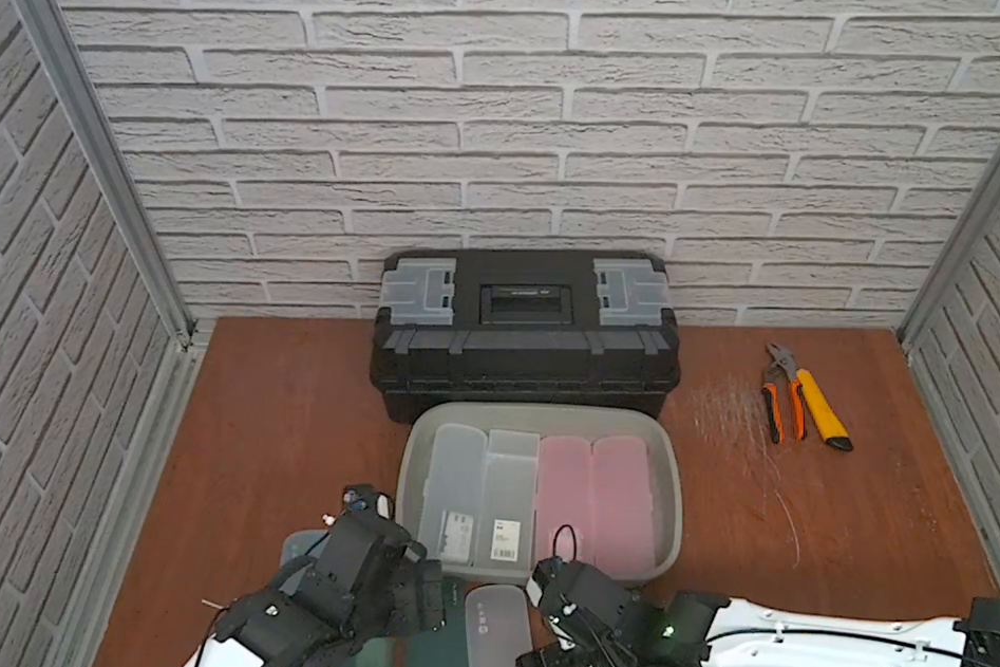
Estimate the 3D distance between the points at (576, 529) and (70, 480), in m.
0.643
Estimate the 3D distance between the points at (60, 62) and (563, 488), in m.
0.806
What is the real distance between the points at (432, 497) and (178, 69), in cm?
61.9
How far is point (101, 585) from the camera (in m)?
0.992
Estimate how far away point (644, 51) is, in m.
0.922
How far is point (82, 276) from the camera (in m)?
0.994
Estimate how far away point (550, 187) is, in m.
1.074
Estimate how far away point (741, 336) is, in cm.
122.4
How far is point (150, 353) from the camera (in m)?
1.196
